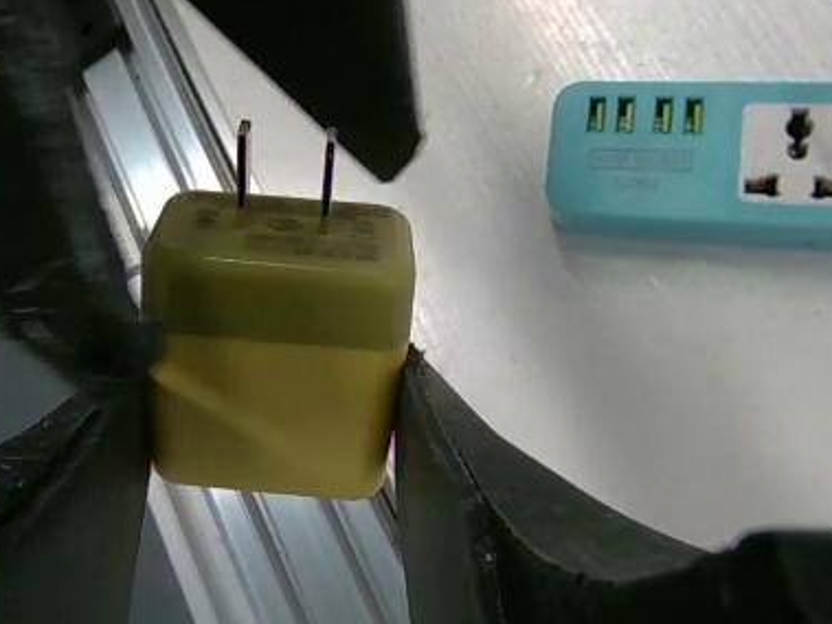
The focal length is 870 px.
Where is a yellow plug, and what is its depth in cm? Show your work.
Position in the image: (282, 339)
Edges: (259, 491), (285, 198)
Apparent size = √((285 − 259)² + (491 − 198)²) = 294 px
Actual size ≈ 4.8 cm
Distance from the camera = focal length × actual size / apparent size = 870 × 4.8 / 294 = 14.2 cm
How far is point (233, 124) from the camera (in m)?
0.386
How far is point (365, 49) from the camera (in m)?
0.174
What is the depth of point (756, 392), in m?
0.293
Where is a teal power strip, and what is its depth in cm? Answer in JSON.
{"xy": [747, 163], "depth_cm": 27.9}
